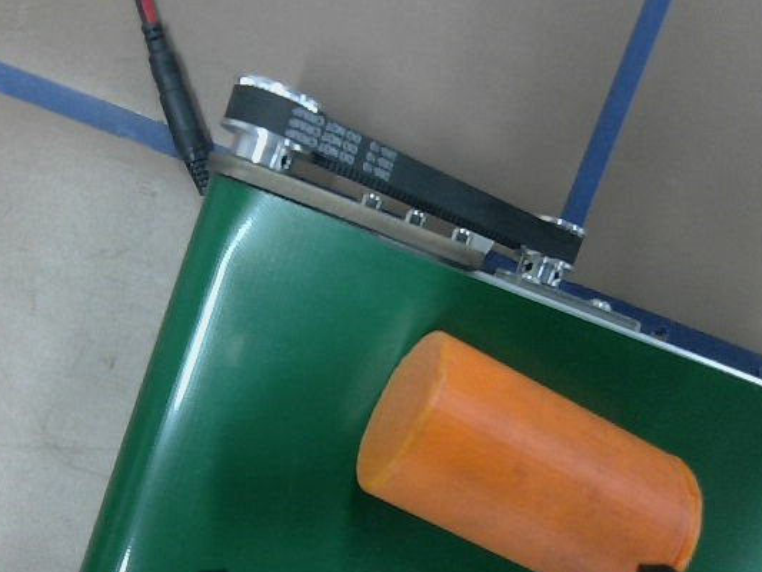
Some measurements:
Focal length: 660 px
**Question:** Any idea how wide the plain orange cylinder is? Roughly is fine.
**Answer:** Approximately 4 cm.

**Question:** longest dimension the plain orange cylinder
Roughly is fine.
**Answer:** Best guess, 9 cm.

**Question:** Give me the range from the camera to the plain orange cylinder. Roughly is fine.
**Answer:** I'd say 16 cm.

